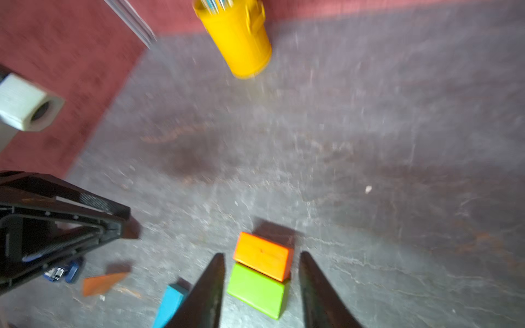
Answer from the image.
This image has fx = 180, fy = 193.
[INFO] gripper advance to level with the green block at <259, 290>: 5.1 centimeters
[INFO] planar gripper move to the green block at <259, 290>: left by 0.1 centimeters, down by 10.9 centimeters
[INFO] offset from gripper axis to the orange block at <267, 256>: right by 0.7 centimeters, down by 8.7 centimeters
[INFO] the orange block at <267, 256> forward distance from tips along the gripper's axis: 7.2 centimeters
